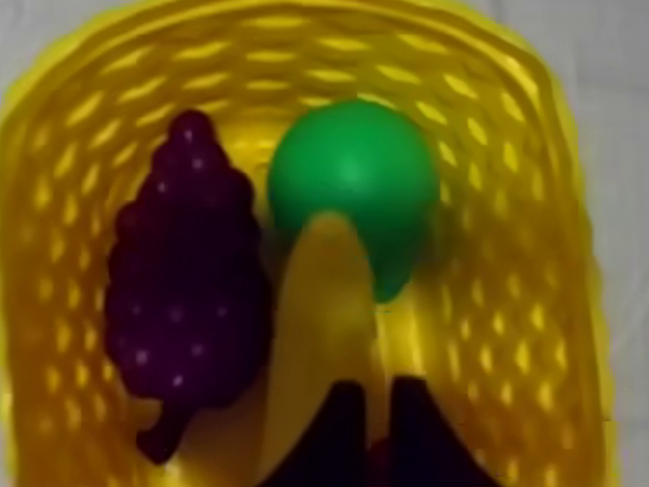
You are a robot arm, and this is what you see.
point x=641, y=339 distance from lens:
0.297 m
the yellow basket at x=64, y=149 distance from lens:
0.202 m
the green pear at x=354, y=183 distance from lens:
0.237 m
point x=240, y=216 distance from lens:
0.244 m
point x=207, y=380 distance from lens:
0.216 m
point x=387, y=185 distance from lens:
0.240 m
